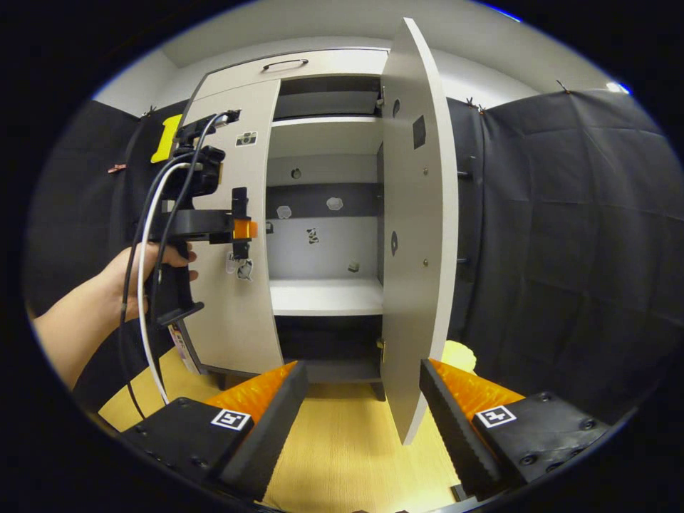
does the camera sit more than 25 centimeters from the spot at pixel column 243, row 264
yes
does the camera sit more than 10 centimeters from the spot at pixel column 297, row 365
yes
does the camera sit more than 60 centimeters from the spot at pixel column 226, row 197
no
